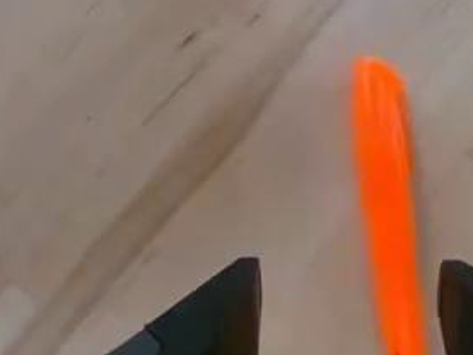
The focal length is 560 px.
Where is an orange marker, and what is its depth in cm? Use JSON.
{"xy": [383, 147], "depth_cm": 14.1}
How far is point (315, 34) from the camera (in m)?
0.139
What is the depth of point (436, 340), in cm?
15.4
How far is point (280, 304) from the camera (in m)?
0.146
